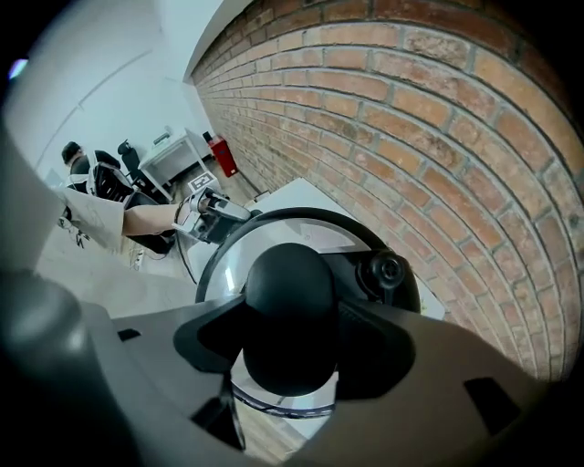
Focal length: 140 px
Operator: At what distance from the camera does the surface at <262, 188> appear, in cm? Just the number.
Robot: 132.3
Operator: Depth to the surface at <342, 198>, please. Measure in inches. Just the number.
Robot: 18.7
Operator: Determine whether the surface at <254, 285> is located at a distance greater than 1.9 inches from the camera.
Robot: yes
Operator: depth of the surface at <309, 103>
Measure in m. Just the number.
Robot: 0.324
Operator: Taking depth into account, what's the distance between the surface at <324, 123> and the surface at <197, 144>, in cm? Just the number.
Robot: 259.7
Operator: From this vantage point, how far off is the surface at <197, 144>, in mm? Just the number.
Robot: 1898
